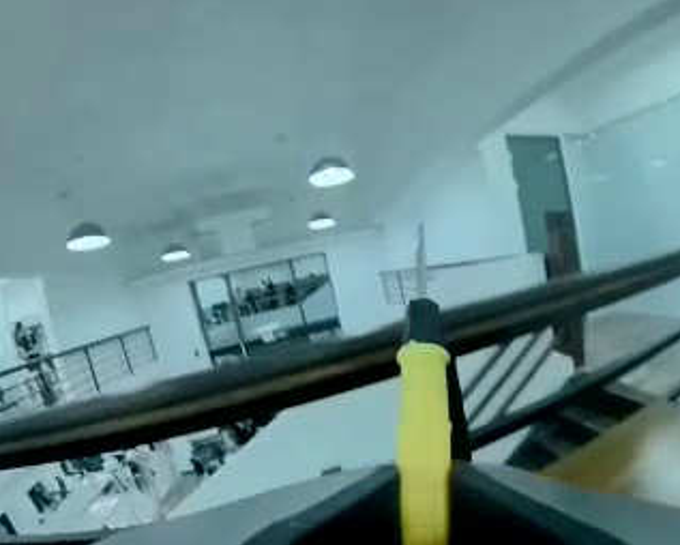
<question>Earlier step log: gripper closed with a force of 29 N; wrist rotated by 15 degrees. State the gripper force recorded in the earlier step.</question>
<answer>29 N</answer>
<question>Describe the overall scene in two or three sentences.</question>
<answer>The view looks across a bright, white-walled indoor space with dome-shaped ceiling lamps, dark railings and stairs. A yellow and black tool with a thin pointed tip stands upright in the foreground, in front of a dark handrail. Desks and office-like clutter are visible on a lower level to the left.</answer>
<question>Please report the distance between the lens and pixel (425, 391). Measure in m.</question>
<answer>~0.11 metres</answer>
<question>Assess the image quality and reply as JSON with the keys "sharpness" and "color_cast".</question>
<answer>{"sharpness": "soft and somewhat blurry", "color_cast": "cool blue-green"}</answer>
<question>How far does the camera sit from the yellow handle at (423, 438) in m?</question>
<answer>~0.10 metres</answer>
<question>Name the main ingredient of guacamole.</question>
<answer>Avocado</answer>
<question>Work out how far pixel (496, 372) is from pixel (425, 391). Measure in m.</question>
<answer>~2.33 metres</answer>
